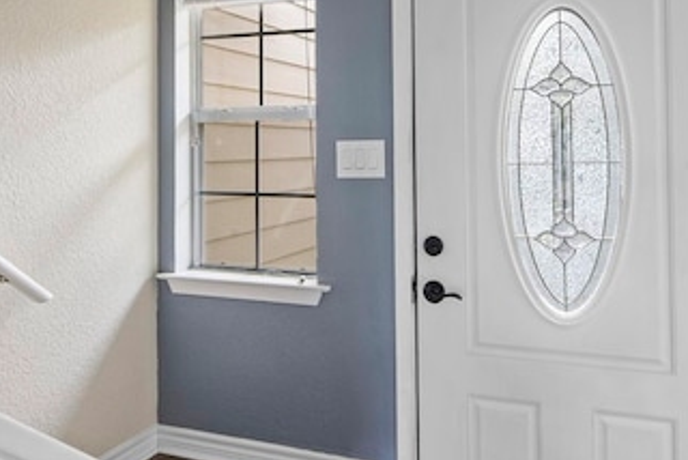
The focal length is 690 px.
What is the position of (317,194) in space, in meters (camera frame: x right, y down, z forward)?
(-0.09, -0.12, 2.32)

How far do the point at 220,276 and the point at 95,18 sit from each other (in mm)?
969

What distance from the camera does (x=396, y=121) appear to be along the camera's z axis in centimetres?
215

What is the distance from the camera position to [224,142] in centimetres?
254

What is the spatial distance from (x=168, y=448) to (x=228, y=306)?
1.93 ft

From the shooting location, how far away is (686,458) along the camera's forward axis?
191 centimetres

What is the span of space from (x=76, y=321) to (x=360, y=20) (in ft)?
4.31

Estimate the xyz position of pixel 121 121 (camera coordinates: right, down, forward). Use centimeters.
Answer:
(-76, -37, 234)

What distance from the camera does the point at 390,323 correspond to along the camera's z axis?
7.31ft

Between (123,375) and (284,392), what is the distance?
559 mm

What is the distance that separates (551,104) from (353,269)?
816 millimetres

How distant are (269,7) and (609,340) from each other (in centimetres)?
160

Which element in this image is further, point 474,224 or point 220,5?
point 220,5

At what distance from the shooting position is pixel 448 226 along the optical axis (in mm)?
2127

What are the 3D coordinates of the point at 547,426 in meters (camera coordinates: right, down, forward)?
(0.60, 0.58, 2.06)

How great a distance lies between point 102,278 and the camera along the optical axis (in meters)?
2.30

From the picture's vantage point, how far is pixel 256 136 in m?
2.50

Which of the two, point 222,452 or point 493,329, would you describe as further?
point 222,452

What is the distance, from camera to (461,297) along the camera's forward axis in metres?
2.13

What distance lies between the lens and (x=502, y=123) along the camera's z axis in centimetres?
204
